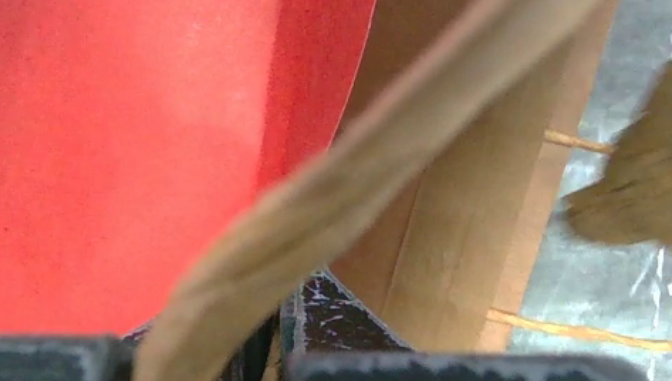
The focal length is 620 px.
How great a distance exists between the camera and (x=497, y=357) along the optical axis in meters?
0.035

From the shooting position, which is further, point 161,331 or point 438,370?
point 161,331

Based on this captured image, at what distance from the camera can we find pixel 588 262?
317 millimetres

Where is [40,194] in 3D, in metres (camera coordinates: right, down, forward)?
(-0.115, 0.001, 0.232)

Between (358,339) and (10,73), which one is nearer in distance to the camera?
(358,339)

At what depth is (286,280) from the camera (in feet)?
0.349

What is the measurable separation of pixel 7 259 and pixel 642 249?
294 mm

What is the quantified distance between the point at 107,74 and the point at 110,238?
0.064 metres

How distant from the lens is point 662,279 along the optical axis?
12.47 inches

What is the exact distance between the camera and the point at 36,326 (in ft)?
0.768

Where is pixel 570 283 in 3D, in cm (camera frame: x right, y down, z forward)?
(11.8, 4.7, 31.7)

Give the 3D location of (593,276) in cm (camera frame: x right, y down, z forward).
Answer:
(12.9, 4.3, 31.7)

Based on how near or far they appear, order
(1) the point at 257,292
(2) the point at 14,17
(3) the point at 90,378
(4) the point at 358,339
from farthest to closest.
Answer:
1. (2) the point at 14,17
2. (1) the point at 257,292
3. (4) the point at 358,339
4. (3) the point at 90,378

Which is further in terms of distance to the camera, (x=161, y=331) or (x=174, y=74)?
(x=174, y=74)

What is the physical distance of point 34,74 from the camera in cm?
23.1

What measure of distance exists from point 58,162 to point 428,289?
158 millimetres

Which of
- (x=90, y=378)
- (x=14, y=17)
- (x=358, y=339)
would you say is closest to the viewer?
(x=90, y=378)

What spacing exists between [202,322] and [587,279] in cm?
27.3

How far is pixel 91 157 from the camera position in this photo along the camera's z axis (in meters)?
0.234

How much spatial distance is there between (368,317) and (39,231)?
0.609 ft

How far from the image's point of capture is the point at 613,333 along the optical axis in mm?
317

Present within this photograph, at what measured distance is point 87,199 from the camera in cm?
23.3
